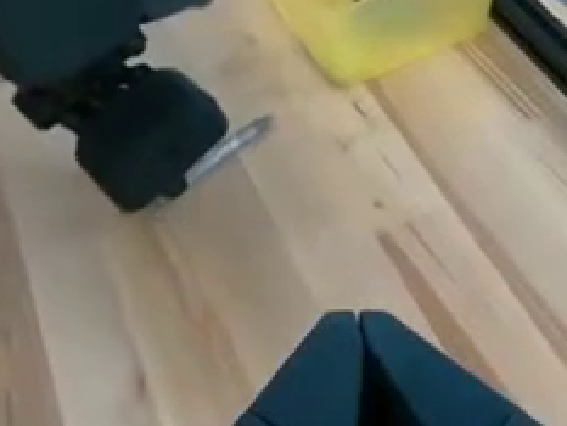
Camera distance of the surface at (446, 402)?
The photo places the surface at (446, 402) at a depth of 3.0 inches.

What depth would a depth sensor at the camera report for the surface at (96, 247)?
The depth of the surface at (96, 247) is 17.4 inches.

Depth of the surface at (310, 101) from the viewer?
The camera is separated from the surface at (310, 101) by 19.2 inches.

the depth at the surface at (344, 410)?
The range from the camera to the surface at (344, 410) is 2.9 inches.

What's the range from the camera to the surface at (383, 32)?
The distance from the camera to the surface at (383, 32) comes out to 18.2 inches.

